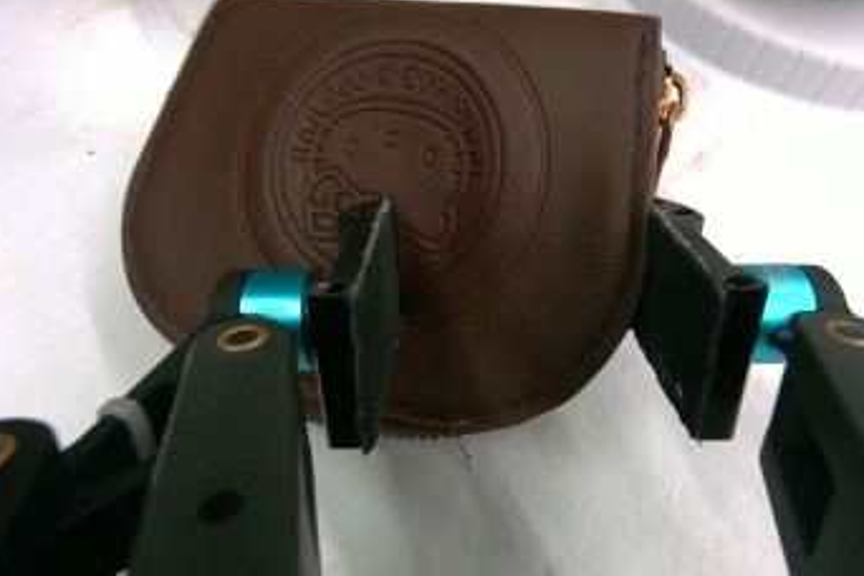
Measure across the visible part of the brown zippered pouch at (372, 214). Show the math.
Actual span ≈ 10.1 cm
Endpoints: (128, 197), (644, 234)
Span in pixels = √((644 - 128)² + (234 - 197)²) = 517 px
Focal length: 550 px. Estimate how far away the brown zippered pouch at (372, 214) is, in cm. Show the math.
Depth = focal length · actual span / span in pixels = 550 · 10.1 / 517 = 10.7 cm
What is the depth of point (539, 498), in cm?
11.1
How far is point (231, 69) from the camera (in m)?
0.116
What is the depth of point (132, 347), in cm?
12.7
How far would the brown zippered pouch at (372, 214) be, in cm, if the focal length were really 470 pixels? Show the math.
Depth = focal length · actual span / span in pixels = 470 · 10.1 / 517 = 9.2 cm
